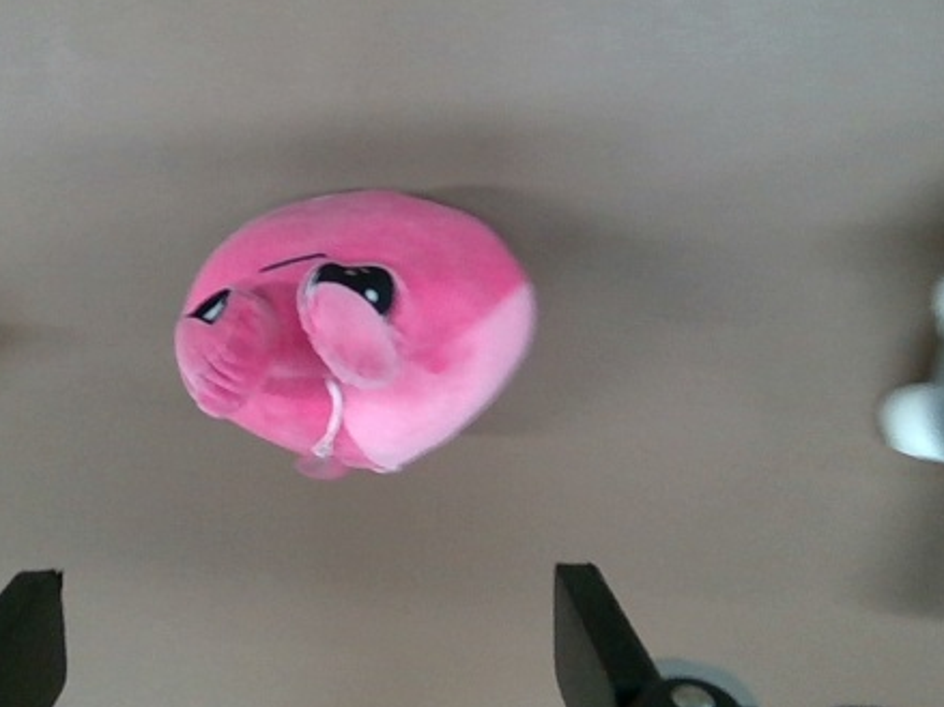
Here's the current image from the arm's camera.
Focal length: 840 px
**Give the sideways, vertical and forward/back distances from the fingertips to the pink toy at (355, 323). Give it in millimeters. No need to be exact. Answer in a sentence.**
It needs 9 mm right, 22 mm up and 170 mm forward.

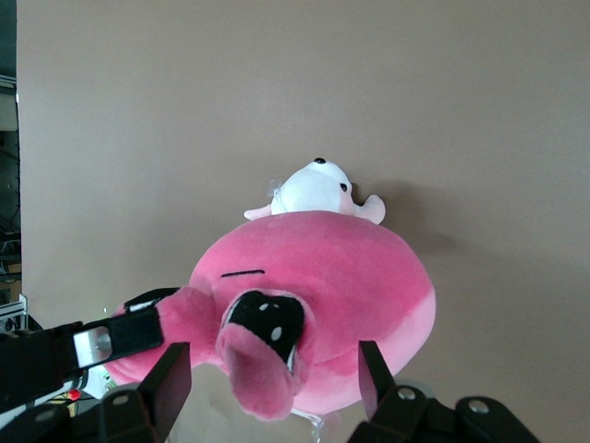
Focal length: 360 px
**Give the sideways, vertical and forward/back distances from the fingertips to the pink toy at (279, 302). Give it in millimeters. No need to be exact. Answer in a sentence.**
It needs 2 mm right, 16 mm up and 24 mm forward.

